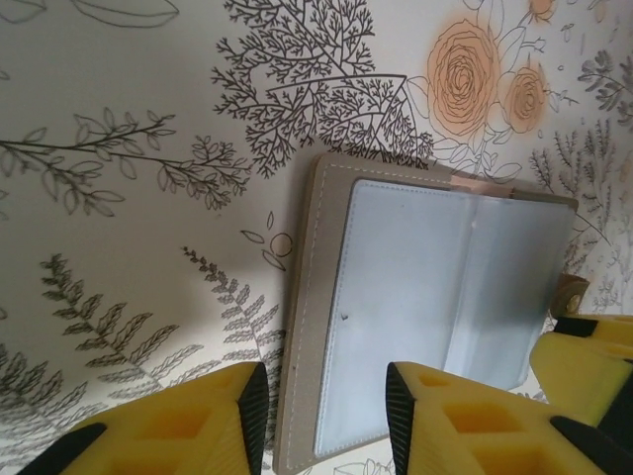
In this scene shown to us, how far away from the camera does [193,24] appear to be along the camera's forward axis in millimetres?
88

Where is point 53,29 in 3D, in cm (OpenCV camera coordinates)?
(-5.2, -4.1, 7.5)

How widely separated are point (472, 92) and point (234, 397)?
13.2 cm

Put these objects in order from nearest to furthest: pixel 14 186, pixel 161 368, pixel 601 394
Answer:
pixel 14 186
pixel 161 368
pixel 601 394

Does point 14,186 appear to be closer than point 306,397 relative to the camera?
Yes

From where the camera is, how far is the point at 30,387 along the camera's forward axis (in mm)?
87

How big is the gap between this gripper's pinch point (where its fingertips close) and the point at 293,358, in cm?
2.9

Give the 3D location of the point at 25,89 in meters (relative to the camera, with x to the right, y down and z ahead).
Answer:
(-0.058, -0.029, 0.075)

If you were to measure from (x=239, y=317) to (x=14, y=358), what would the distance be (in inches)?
2.06

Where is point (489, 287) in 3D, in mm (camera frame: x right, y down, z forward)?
(76, 22, 173)

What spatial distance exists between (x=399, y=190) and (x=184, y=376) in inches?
3.33

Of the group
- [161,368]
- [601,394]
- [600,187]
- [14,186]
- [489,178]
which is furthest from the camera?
[600,187]

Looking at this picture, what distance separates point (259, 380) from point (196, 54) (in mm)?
76

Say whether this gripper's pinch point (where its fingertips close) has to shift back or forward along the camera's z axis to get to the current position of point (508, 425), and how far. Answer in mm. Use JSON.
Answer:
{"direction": "back", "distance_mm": 30}

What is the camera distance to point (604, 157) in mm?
213

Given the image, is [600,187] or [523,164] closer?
[523,164]

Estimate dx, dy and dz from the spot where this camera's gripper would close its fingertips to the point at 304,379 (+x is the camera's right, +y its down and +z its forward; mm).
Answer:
(-7, 12, 33)

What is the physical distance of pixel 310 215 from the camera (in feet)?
0.37

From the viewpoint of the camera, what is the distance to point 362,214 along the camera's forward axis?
0.387 feet

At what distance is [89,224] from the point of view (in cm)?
8.6

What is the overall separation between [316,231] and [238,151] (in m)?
0.03

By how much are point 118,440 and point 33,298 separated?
1.74 inches

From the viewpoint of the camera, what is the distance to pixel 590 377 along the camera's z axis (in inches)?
5.06

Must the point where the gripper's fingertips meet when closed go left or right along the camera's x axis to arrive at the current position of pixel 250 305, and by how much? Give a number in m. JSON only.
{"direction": "left", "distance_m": 0.022}

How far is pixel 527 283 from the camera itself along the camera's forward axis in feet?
0.62

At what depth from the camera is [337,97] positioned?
0.11 m
